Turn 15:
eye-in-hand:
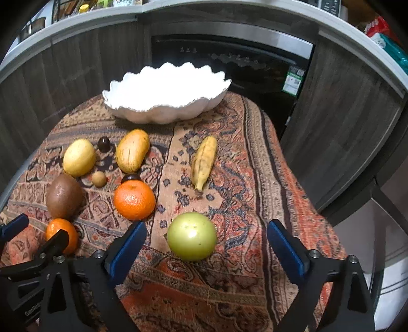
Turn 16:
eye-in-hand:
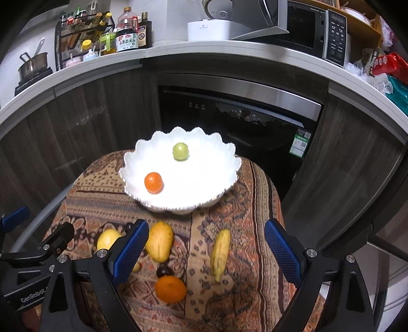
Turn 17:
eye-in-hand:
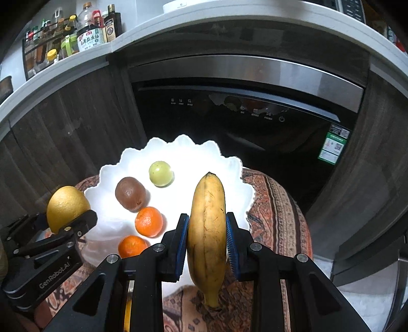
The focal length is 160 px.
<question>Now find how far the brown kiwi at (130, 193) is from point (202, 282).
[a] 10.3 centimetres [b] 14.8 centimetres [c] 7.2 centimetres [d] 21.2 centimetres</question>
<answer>[d] 21.2 centimetres</answer>
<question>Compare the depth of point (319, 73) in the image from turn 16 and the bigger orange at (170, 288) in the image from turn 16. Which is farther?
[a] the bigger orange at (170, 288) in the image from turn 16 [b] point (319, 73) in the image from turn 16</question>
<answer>[b] point (319, 73) in the image from turn 16</answer>
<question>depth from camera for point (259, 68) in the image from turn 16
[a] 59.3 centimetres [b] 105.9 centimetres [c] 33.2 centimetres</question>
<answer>[c] 33.2 centimetres</answer>
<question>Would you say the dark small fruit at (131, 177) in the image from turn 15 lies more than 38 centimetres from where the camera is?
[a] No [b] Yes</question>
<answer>[a] No</answer>
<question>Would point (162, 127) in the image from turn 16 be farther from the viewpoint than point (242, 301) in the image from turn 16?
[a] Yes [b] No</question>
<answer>[a] Yes</answer>
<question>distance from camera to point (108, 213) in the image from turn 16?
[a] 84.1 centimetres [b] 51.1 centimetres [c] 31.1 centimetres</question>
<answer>[c] 31.1 centimetres</answer>
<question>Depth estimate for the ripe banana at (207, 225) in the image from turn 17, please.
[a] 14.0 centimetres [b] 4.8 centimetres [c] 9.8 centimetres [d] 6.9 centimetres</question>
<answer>[c] 9.8 centimetres</answer>
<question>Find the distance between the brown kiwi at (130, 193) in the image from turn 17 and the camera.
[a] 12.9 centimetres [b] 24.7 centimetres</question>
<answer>[b] 24.7 centimetres</answer>
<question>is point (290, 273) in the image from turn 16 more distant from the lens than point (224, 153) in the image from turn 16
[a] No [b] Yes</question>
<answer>[a] No</answer>
